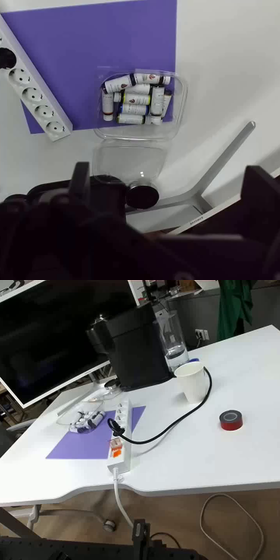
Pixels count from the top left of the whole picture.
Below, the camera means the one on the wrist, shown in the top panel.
- I need to know which of the spot at column 258, row 248 and the sockets at column 32, row 95 is farther from the camera.
- the sockets at column 32, row 95
- I need to know which of the spot at column 122, row 159 and the spot at column 37, row 17 is farther from the camera.
- the spot at column 122, row 159
- I need to know which of the spot at column 58, row 66 and the spot at column 211, row 127 is farther from the camera.
- the spot at column 211, row 127
- I need to know which of the spot at column 253, row 118 and the spot at column 251, row 203 is farther from the camera.
- the spot at column 253, row 118
